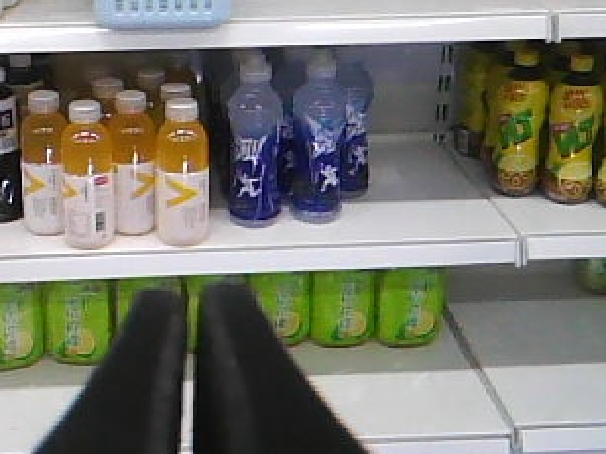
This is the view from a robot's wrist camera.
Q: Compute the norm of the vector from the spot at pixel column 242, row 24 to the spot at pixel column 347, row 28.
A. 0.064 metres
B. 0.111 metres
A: B
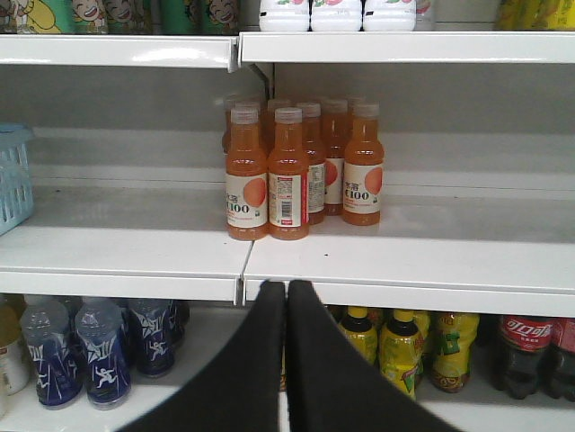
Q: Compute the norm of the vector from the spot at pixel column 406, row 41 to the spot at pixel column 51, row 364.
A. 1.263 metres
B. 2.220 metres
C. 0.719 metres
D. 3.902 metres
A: C
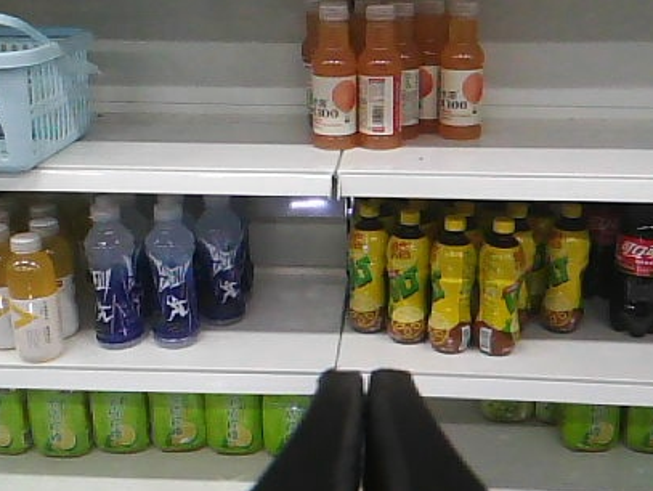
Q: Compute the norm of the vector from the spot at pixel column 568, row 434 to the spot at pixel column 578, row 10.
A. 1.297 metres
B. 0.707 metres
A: B
